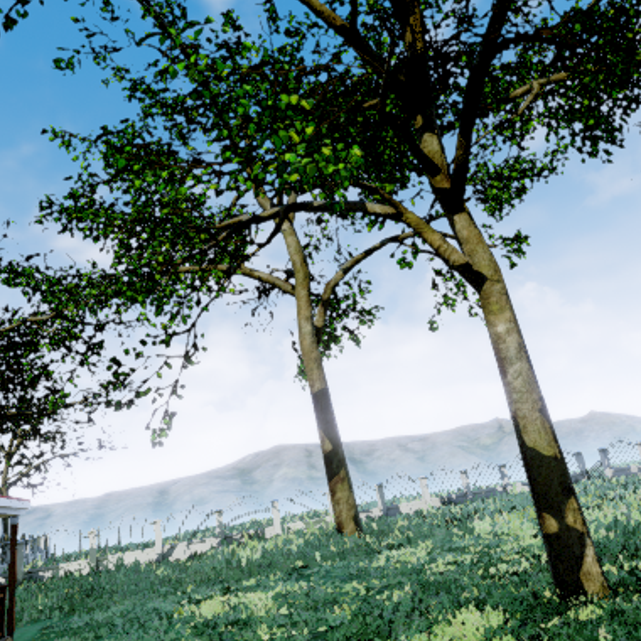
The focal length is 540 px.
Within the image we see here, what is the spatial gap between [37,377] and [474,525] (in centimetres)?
2081

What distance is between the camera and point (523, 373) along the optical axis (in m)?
10.3

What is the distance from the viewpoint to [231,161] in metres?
9.29

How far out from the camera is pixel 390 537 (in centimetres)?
2089

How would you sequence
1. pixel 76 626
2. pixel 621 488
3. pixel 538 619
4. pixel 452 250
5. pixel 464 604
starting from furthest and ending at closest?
pixel 621 488, pixel 76 626, pixel 452 250, pixel 464 604, pixel 538 619

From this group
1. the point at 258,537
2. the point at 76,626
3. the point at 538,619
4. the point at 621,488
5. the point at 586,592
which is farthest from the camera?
the point at 258,537

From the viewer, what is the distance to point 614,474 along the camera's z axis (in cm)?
3524

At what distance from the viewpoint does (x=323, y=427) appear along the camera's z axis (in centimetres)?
2456

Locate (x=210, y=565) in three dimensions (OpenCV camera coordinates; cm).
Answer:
(-463, 1033, 2321)

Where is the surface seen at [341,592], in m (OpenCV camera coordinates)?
(0.52, 6.46, 13.04)

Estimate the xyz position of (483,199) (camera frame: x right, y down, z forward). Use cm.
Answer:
(945, -700, 3084)

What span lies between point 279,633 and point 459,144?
10.1m

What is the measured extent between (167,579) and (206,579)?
322cm

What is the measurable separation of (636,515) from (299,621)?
12.0 m

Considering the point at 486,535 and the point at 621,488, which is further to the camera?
the point at 621,488

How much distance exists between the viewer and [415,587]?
11158 millimetres

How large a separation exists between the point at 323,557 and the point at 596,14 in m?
17.8

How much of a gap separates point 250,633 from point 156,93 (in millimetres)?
29028

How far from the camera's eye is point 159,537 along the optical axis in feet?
95.0

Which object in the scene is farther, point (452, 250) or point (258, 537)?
point (258, 537)

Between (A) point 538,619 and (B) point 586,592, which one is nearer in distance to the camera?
(A) point 538,619

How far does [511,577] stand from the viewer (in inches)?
450

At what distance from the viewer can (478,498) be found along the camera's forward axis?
1373 inches
